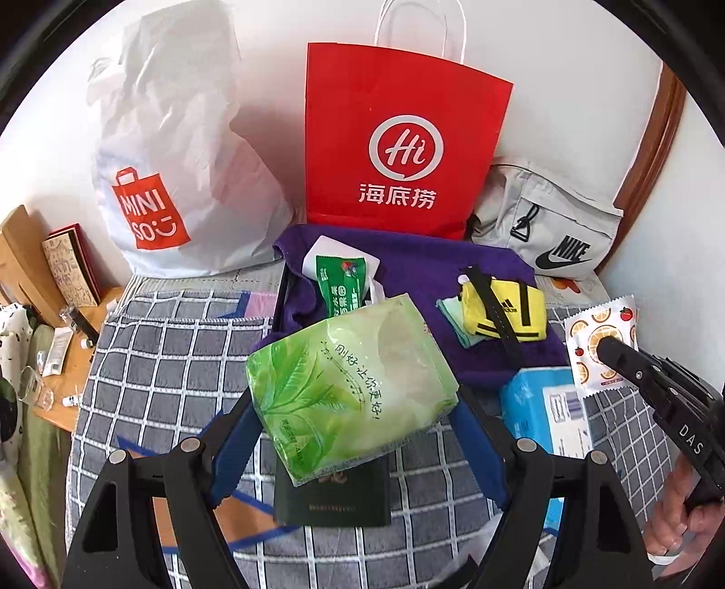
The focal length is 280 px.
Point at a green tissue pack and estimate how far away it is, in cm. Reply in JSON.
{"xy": [348, 387], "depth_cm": 10.0}
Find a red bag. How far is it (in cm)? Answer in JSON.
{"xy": [401, 129], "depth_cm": 25.0}
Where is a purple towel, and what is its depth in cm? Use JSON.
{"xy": [419, 267], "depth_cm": 36.9}
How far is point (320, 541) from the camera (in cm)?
17.5
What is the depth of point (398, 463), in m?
0.225
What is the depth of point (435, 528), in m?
0.188
